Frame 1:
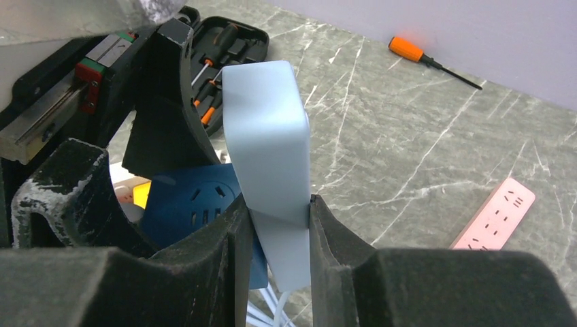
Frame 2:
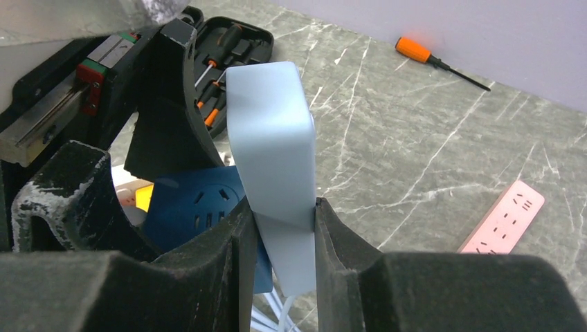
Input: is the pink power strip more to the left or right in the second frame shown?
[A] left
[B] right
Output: [B] right
